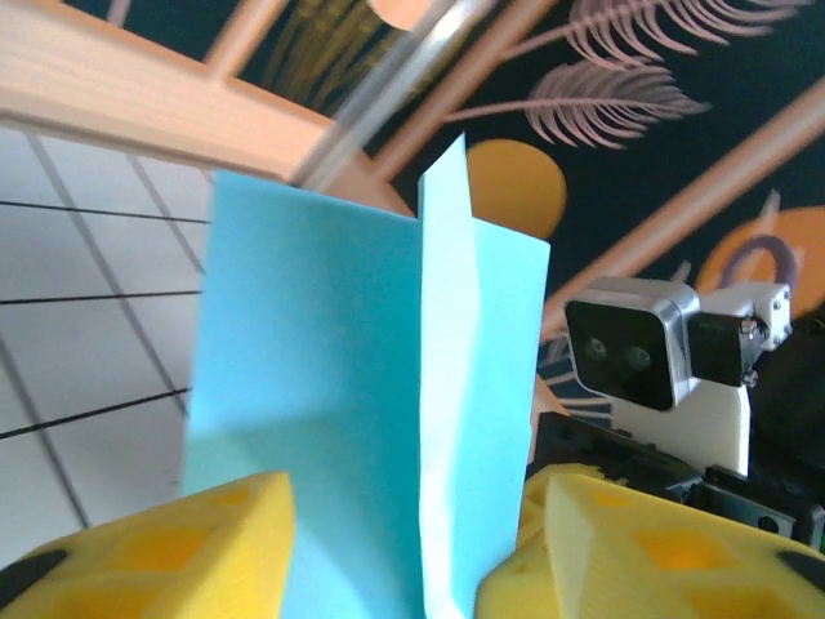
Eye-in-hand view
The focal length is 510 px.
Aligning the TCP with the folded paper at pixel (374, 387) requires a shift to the left.
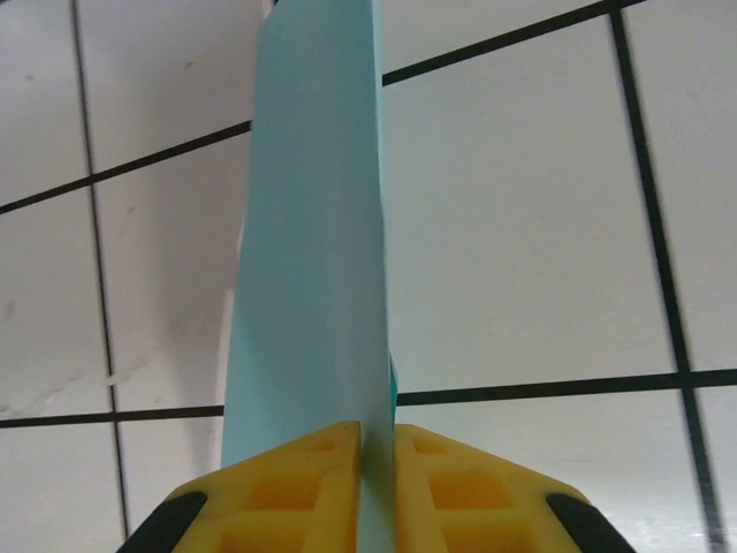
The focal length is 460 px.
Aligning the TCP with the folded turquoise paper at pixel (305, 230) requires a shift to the left.
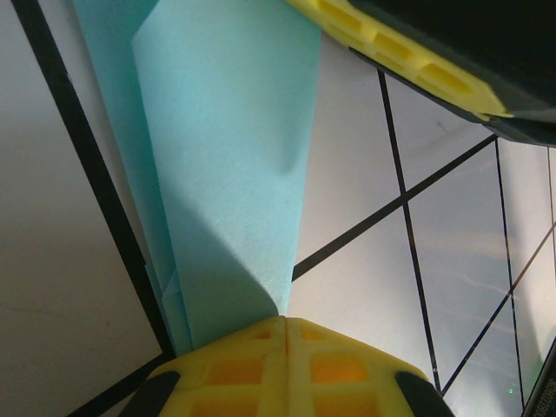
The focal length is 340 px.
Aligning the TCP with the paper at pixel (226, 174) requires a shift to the left.
